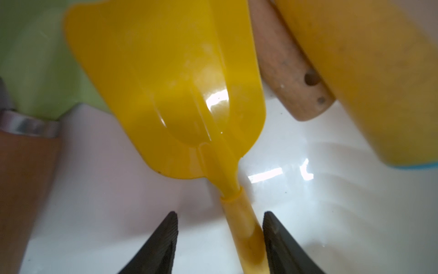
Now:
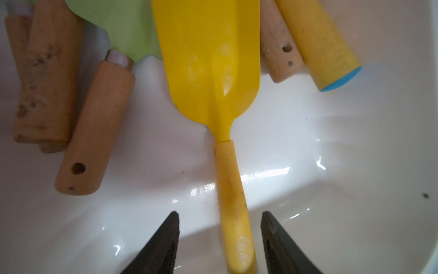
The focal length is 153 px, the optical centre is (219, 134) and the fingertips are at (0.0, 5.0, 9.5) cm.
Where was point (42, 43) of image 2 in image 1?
out of view
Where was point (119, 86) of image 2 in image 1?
[20, 166]
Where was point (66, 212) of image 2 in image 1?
out of view
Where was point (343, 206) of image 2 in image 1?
out of view
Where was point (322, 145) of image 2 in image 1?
[323, 204]
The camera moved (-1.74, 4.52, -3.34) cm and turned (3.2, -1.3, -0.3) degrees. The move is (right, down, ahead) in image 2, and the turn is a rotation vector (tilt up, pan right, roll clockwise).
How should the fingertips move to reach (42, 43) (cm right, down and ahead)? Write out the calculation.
Match in image 1: out of view, so can't triangulate
Depth by eye ≈ 8.4 cm
Right of the camera ≈ -9.7 cm
Down from the camera ≈ -4.7 cm
From the fingertips = (right, down, depth) − fingertips = (-9.7, -4.7, 8.4) − (0.0, 5.0, 9.5) = (-9.7, -9.7, -1.1) cm
Would the fingertips close on that exact spot? no
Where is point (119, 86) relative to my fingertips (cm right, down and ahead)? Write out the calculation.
Match in image 1: (20, 166)
Lens distortion: small
With the camera's turn undone = (20, 166) rotated by (-3.2, 1.3, 0.3) degrees = (26, 173)
Disparity in x = 26 − 119 = -93 px
Pixels from centre = 26 − 219 = -193 px
Depth = (focal length × move right − pixels from centre × move ahead) / disparity = (153 × (-1.74) − (-193) × (-3.34)) / (-93) = (-266.22 − 644.62) / (-93) = -910.84 / (-93) = 9.8 cm
Right of the camera ≈ -6.4 cm
Down from the camera ≈ -2.9 cm
From the fingertips = (right, down, depth) − fingertips = (-6.4, -2.9, 9.8) − (0.0, 5.0, 9.5) = (-6.4, -7.9, 0.3) cm
Would the fingertips close on that exact spot? no
